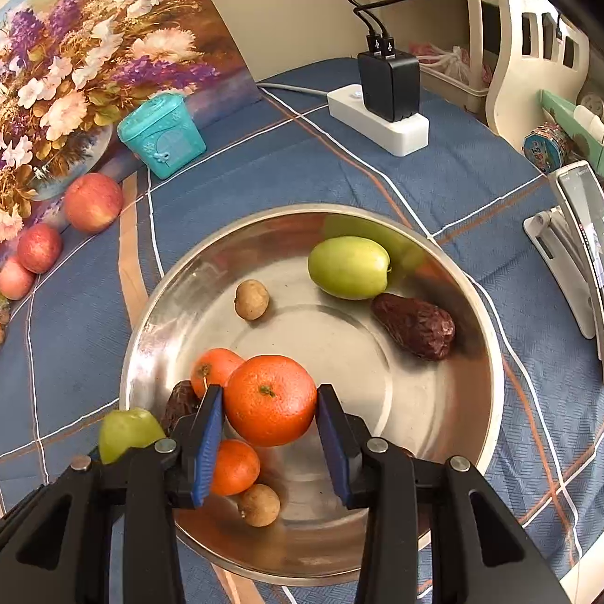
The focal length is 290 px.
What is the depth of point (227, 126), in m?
0.310
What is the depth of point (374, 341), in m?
0.171
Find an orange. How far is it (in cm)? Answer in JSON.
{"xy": [270, 400], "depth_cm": 10.6}
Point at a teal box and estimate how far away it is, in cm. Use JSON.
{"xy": [160, 135], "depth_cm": 25.2}
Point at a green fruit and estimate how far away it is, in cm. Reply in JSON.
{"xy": [349, 273], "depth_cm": 15.6}
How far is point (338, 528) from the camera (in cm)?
13.2
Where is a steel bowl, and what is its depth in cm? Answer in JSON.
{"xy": [445, 418], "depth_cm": 13.5}
